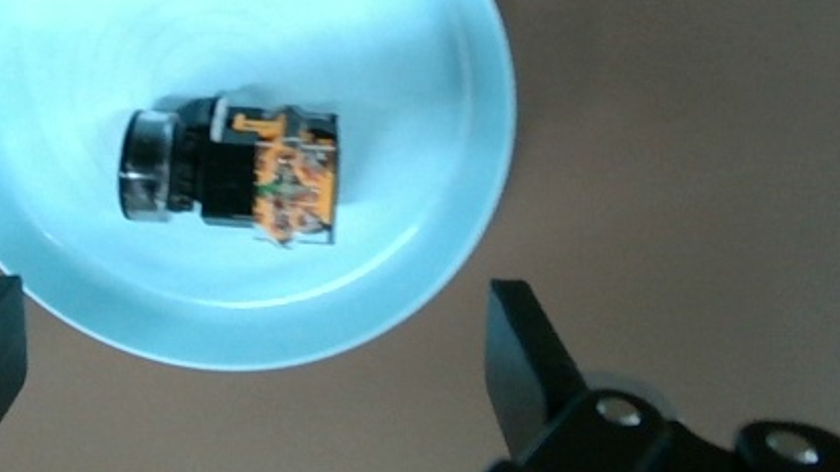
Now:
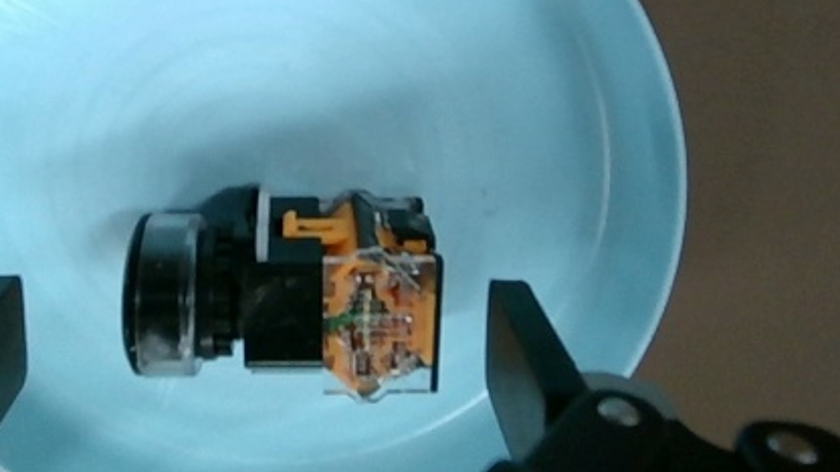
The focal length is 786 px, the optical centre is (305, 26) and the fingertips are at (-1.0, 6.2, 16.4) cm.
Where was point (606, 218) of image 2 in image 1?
[467, 131]
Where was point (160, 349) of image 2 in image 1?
[142, 199]
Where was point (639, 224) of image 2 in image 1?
[487, 135]
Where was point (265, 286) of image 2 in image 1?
[216, 160]
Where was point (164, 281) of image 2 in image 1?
[148, 154]
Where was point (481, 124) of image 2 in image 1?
[381, 60]
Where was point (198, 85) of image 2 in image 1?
[181, 21]
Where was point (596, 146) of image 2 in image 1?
[461, 80]
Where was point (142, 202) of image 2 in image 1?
[137, 104]
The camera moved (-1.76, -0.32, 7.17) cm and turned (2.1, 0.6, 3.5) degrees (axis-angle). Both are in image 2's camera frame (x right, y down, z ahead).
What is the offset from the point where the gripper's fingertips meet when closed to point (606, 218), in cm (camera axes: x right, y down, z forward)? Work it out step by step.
In image 1: (467, 131)
Lens distortion: small
With the camera's turn undone = (467, 131) rotated by (-2.1, -0.6, -3.5) degrees = (466, 150)
Disparity in x = 466 - 606 = -140 px
Pixels from centre = 466 - 305 = 161 px
Depth = (focal length × move right - pixels from centre × move ahead) / disparity = (786 × (-1.76) - 161 × 7.17) / (-140) = (-1383.36 - 1154.37) / (-140) = -2537.73 / (-140) = 18.1 cm
Right of the camera = (x - centre x) × depth / focal length = (606 - 305) × 18.1 / 786 = 6.9 cm
Down from the camera = (y - centre y) × depth / focal length = (218 - 26) × 18.1 / 786 = 4.4 cm
From the fingertips = (right, down, depth) - fingertips = (6.9, 4.4, 18.1) - (-1.0, 6.2, 16.4) = (7.9, -1.8, 1.7) cm
If I closed now, would that point be between the fingertips? no
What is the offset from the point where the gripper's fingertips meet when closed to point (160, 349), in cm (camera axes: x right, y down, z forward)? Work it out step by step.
In image 1: (142, 199)
Lens distortion: small
With the camera's turn undone = (142, 199) rotated by (-2.1, -0.6, -3.5) degrees = (144, 240)
Disparity in y = 240 - 349 = -109 px
Pixels from centre = 240 - 26 = 214 px
Depth = (focal length × move down - pixels from centre × move ahead) / disparity = (786 × (-0.32) - 214 × 7.17) / (-109) = (-251.52 - 1534.38) / (-109) = -1785.9 / (-109) = 16.4 cm
Right of the camera = (x - centre x) × depth / focal length = (160 - 305) × 16.4 / 786 = -3.0 cm
Down from the camera = (y - centre y) × depth / focal length = (349 - 26) × 16.4 / 786 = 6.7 cm
From the fingertips = (right, down, depth) - fingertips = (-3.0, 6.7, 16.4) - (-1.0, 6.2, 16.4) = (-2.0, 0.5, 0.0) cm
If I closed now, would that point be between the fingertips? maybe
